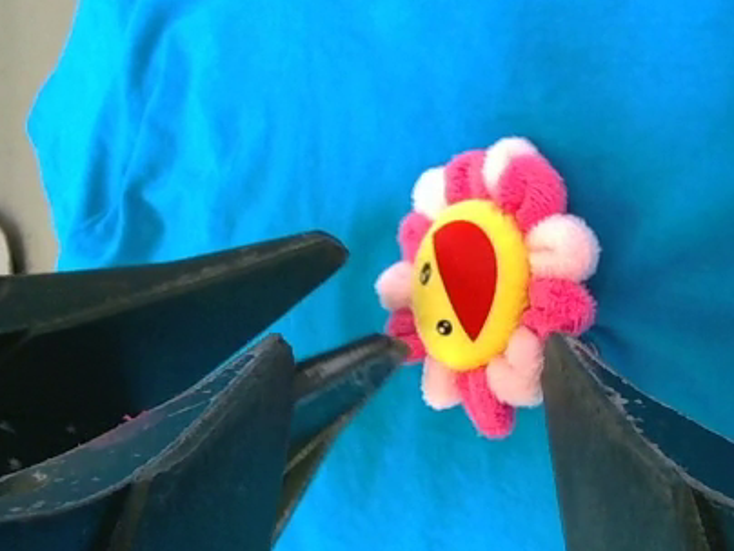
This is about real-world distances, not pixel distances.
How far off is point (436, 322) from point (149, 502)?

4.1 inches

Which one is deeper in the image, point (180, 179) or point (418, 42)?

Point (180, 179)

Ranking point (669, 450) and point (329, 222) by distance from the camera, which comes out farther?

Point (329, 222)

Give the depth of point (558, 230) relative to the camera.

5.8 inches

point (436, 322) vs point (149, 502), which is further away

Point (436, 322)

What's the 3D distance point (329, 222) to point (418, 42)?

2.6 inches

